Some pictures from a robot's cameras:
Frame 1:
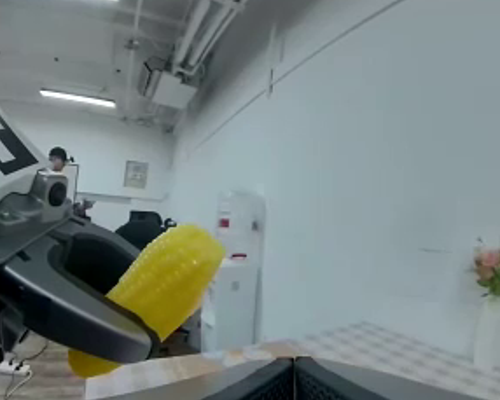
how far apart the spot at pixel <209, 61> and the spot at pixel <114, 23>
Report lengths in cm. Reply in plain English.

A string stretched from the spot at pixel <209, 61> to the spot at pixel <114, 23> would measure 136.6cm.

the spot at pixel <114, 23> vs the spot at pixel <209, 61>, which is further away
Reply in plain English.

Comparing how far the spot at pixel <114, 23> and the spot at pixel <209, 61> are from the camera, the farther is the spot at pixel <209, 61>.

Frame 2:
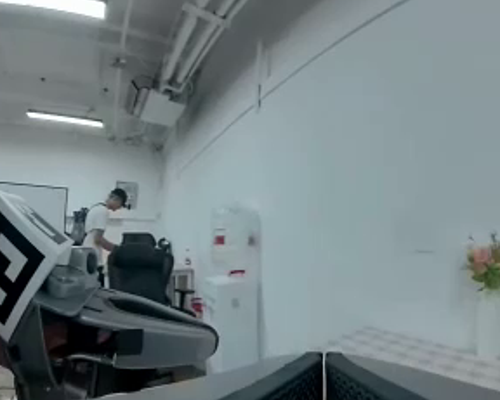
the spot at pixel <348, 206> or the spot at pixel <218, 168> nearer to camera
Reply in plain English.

Between the spot at pixel <348, 206> and the spot at pixel <218, 168>, the one that comes first in depth is the spot at pixel <348, 206>.

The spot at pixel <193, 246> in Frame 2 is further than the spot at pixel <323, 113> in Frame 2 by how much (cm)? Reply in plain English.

The depth gap between the spot at pixel <323, 113> in Frame 2 and the farther spot at pixel <193, 246> in Frame 2 is 188.7cm.

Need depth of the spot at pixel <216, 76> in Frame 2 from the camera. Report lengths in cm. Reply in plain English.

The depth of the spot at pixel <216, 76> in Frame 2 is 301.3cm.

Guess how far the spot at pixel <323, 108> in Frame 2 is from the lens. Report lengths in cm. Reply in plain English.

Judging by eye, the spot at pixel <323, 108> in Frame 2 is 126.9cm from the camera.

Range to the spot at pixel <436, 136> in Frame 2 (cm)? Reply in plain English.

The depth of the spot at pixel <436, 136> in Frame 2 is 71.2cm.

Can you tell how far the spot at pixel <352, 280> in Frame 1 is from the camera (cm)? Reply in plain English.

The distance between the camera and the spot at pixel <352, 280> in Frame 1 comes out to 98.8cm.

